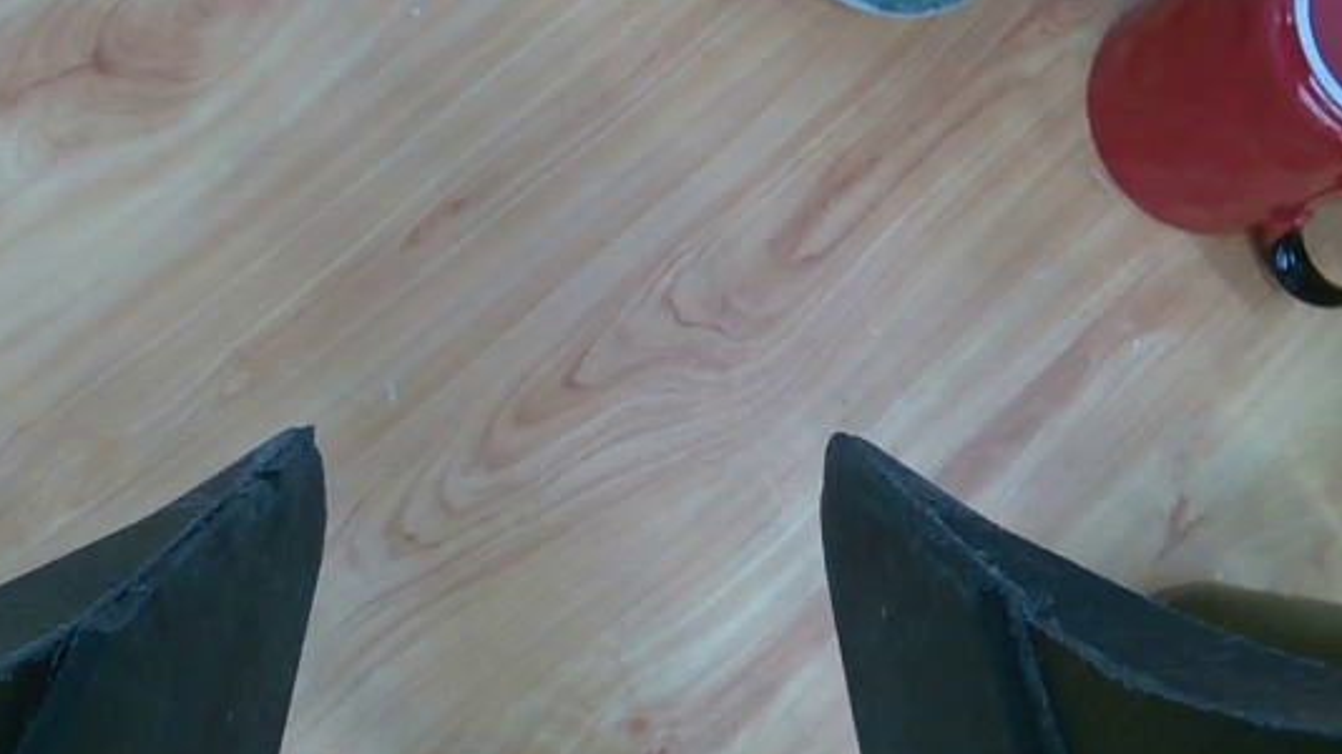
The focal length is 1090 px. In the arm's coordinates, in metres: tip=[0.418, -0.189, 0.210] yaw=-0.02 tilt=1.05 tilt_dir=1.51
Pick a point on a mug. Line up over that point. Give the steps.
Mug: at (1303, 81)
Going straight down, the gripper lands at: (524, 483)
Offset right in the image ≈ 0.210 m
Offset up in the image ≈ 0.110 m
Image right, in the arm's axes = (cos(yaw), sin(yaw)) = (cos(-0.02), sin(-0.02)) = (1.000, -0.020)
Image up, in the arm's axes = (-sin(yaw), cos(yaw)) = (0.020, 1.000)
Move = offset right × image right + offset up × image up = 0.210 × (1.000, -0.020) + 0.110 × (0.020, 1.000) = (0.212, 0.106) m
Target = tip + move = (0.418, -0.189) + (0.212, 0.106) = (0.630, -0.083) m
Length of the move = √(0.212² + 0.106²) = 0.237 m
Lined up already (within 0.02 m)? 0.237 ≥ 0.02, so no
